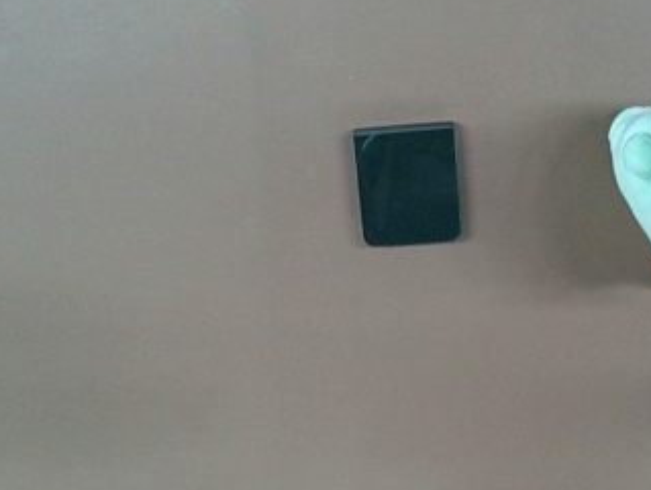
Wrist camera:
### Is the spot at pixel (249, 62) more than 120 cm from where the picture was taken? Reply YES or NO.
NO.

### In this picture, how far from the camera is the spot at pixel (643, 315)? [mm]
Approximately 565 mm.

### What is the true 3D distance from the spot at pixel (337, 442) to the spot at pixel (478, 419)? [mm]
approx 114 mm

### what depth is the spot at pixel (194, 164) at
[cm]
Maybe 59.8 cm.

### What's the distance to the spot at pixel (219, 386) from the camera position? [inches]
That's 24.9 in.

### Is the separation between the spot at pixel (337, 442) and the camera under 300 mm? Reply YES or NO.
NO.

